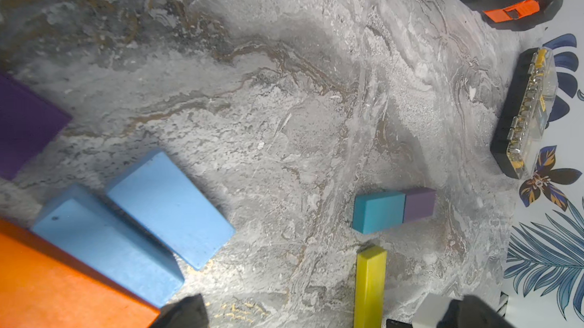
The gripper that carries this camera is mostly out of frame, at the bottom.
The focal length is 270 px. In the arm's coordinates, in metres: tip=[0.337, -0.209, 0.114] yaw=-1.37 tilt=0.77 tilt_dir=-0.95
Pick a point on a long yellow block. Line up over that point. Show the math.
Long yellow block: pixel (371, 259)
Spot straight below the gripper: (235, 232)
Error right in the picture: about 0.125 m
Error up in the picture: about -0.063 m
Picture right, in the arm's axes = (cos(yaw), sin(yaw)) = (cos(-1.37), sin(-1.37)) = (0.199, -0.980)
Picture up, in the arm's axes = (-sin(yaw), cos(yaw)) = (0.980, 0.199)
Move = error right * picture right + error up * picture up = 0.125 * (0.199, -0.980) + (-0.063) * (0.980, 0.199) = (-0.037, -0.135) m
New position = tip + move = (0.337, -0.209) + (-0.037, -0.135) = (0.300, -0.344) m
Distance to move = sqrt((-0.037)^2 + (-0.135)^2) = 0.140 m
Lined up before moving (within 0.02 m)? 0.140 >= 0.02, so no
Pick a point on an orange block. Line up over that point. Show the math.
Orange block: pixel (25, 292)
Spot straight below the gripper: (235, 232)
Error right in the picture: about -0.084 m
Error up in the picture: about 0.000 m
Picture right, in the arm's axes = (cos(yaw), sin(yaw)) = (cos(-1.37), sin(-1.37)) = (0.199, -0.980)
Picture up, in the arm's axes = (-sin(yaw), cos(yaw)) = (0.980, 0.199)
Move = error right * picture right + error up * picture up = -0.084 * (0.199, -0.980) + 0.000 * (0.980, 0.199) = (-0.017, 0.082) m
New position = tip + move = (0.337, -0.209) + (-0.017, 0.082) = (0.320, -0.127) m
Distance to move = sqrt((-0.017)^2 + 0.082^2) = 0.084 m
Lined up before moving (within 0.02 m)? 0.084 >= 0.02, so no
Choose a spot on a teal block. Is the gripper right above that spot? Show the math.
Teal block: pixel (379, 208)
Spot straight below the gripper: (235, 232)
Error right in the picture: about 0.132 m
Error up in the picture: about -0.019 m (as if seen from straight overhead; perspective puts the point's pixel above the landing spot)
Picture right, in the arm's axes = (cos(yaw), sin(yaw)) = (cos(-1.37), sin(-1.37)) = (0.199, -0.980)
Picture up, in the arm's axes = (-sin(yaw), cos(yaw)) = (0.980, 0.199)
Move = error right * picture right + error up * picture up = 0.132 * (0.199, -0.980) + (-0.019) * (0.980, 0.199) = (0.008, -0.133) m
New position = tip + move = (0.337, -0.209) + (0.008, -0.133) = (0.345, -0.342) m
Distance to move = sqrt(0.008^2 + (-0.133)^2) = 0.133 m
Lined up (within 0.02 m)? 0.133 >= 0.02, so no
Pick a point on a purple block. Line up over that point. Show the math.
Purple block: pixel (419, 197)
Spot straight below the gripper: (235, 232)
Error right in the picture: about 0.199 m
Error up in the picture: about -0.022 m (as if seen from straight overhead; perspective puts the point's pixel above the landing spot)
Picture right, in the arm's axes = (cos(yaw), sin(yaw)) = (cos(-1.37), sin(-1.37)) = (0.199, -0.980)
Picture up, in the arm's axes = (-sin(yaw), cos(yaw)) = (0.980, 0.199)
Move = error right * picture right + error up * picture up = 0.199 * (0.199, -0.980) + (-0.022) * (0.980, 0.199) = (0.018, -0.199) m
New position = tip + move = (0.337, -0.209) + (0.018, -0.199) = (0.355, -0.408) m
Distance to move = sqrt(0.018^2 + (-0.199)^2) = 0.200 m
Lined up before moving (within 0.02 m)? 0.200 >= 0.02, so no
